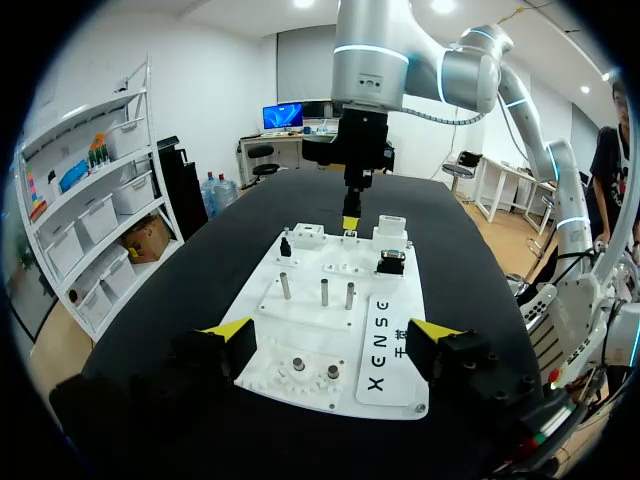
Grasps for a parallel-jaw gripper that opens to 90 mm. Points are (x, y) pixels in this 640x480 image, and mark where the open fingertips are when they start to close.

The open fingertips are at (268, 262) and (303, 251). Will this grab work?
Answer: Yes

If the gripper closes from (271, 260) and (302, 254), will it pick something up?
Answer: Yes

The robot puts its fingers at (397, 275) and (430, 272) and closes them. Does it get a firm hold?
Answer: No

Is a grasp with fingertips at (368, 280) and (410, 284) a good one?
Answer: No

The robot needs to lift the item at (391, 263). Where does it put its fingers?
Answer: [[370, 268], [409, 270]]

